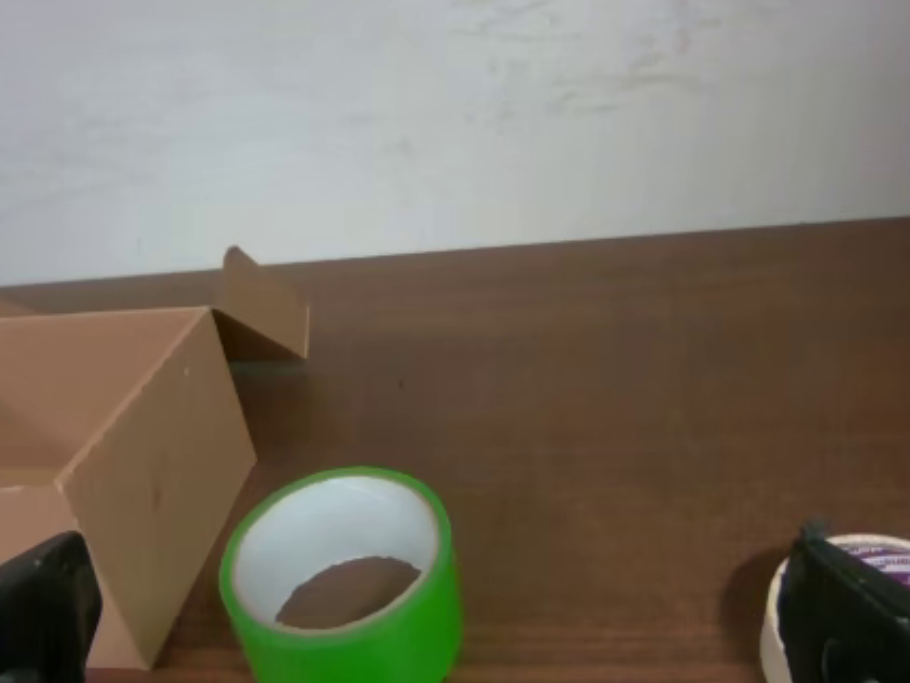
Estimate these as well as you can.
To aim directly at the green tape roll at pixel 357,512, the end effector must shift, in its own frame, down.
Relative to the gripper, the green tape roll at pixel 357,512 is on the left.
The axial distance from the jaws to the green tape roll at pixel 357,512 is 0.170 m.
